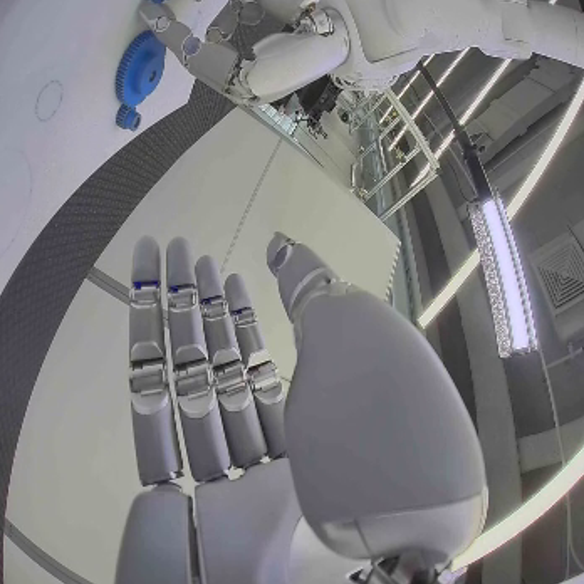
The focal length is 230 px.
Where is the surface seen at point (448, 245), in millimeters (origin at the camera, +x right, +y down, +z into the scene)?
(1546, -404, 1909)

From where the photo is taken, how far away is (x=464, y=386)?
146.4 cm

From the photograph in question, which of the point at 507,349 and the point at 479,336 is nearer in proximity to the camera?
the point at 507,349

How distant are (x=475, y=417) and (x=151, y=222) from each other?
2331 mm

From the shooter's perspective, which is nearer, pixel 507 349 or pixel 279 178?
pixel 507 349

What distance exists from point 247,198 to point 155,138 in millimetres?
719

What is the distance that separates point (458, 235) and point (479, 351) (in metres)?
0.940

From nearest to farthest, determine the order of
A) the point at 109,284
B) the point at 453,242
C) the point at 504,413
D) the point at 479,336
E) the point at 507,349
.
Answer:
the point at 507,349, the point at 109,284, the point at 504,413, the point at 479,336, the point at 453,242

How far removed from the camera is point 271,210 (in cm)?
100.9

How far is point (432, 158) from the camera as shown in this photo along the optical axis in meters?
1.001

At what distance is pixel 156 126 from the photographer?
0.857ft

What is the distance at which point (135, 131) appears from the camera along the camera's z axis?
0.693ft

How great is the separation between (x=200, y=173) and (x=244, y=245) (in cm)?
32.7

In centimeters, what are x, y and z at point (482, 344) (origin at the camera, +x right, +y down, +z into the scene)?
(156.7, 31.6, 143.0)

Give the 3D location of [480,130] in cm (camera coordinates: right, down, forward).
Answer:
(225.1, -168.8, 193.3)

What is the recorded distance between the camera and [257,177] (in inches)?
38.87

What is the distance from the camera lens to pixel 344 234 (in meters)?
1.124

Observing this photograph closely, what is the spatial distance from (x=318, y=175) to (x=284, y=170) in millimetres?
171

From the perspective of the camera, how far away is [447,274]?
73.21 inches

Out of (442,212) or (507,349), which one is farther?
(442,212)

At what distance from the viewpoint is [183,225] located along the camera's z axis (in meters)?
0.904

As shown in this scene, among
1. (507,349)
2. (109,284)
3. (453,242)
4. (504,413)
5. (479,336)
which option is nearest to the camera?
(507,349)

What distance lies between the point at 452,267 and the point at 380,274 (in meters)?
1.225
